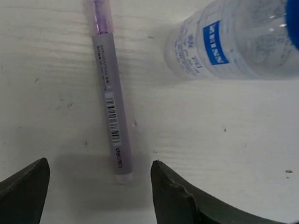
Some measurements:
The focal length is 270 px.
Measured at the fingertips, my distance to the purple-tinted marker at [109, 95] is 4 centimetres.
